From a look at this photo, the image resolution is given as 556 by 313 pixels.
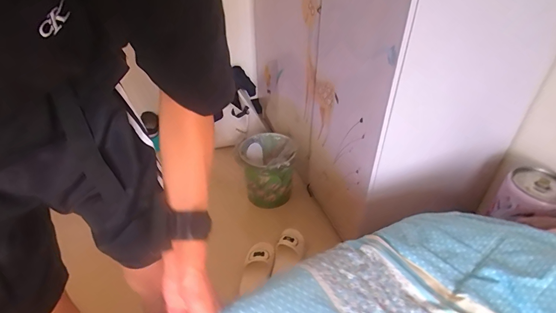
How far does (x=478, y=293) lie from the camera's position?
62.1cm

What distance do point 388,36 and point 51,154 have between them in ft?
2.390

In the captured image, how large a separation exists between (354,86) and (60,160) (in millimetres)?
772

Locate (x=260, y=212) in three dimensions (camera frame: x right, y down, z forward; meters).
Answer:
(-0.082, 0.270, 1.625)

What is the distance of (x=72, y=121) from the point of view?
46.2cm

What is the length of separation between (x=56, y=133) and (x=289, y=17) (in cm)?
108.8

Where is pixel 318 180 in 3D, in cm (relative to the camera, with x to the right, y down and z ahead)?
(16.5, 10.0, 140.1)

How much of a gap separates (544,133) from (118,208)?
114.1 centimetres

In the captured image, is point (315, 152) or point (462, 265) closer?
point (462, 265)

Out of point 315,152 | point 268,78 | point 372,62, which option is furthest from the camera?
point 268,78

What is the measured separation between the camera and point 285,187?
57.55 inches

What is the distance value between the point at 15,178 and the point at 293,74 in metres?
1.132

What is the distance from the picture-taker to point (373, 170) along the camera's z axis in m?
0.996

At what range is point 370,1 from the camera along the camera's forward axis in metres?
0.872

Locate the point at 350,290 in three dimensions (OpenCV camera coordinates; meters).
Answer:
(0.122, 0.225, 0.574)

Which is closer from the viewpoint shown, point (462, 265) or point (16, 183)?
point (16, 183)

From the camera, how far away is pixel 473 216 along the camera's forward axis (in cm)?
79.2

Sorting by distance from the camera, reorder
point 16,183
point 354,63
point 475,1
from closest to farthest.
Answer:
point 16,183, point 475,1, point 354,63

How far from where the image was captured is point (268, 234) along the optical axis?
5.224 ft

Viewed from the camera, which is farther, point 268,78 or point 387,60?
point 268,78

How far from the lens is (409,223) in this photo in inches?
31.74

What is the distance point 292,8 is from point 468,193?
893 millimetres

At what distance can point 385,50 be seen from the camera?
839 millimetres
